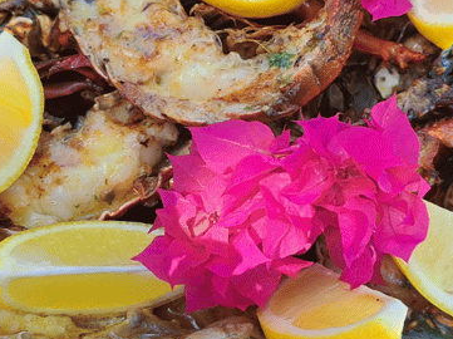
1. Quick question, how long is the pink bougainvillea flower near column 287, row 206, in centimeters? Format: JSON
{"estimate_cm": 9.8}
